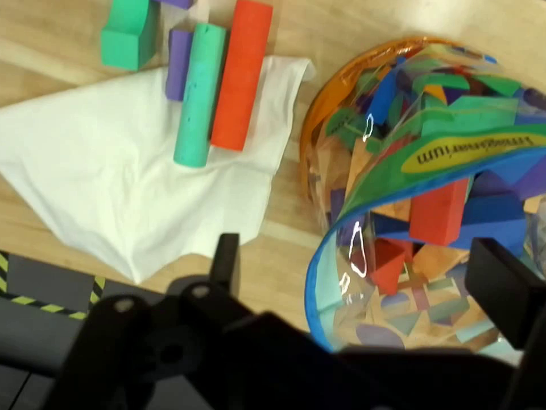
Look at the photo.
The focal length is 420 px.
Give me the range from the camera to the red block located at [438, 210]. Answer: Approximately 38.6 cm.
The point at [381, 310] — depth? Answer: Approximately 52.7 cm.
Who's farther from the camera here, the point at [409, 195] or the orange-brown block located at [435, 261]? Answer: The orange-brown block located at [435, 261].
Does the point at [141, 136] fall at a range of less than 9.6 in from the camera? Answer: No.
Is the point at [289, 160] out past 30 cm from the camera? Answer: Yes.
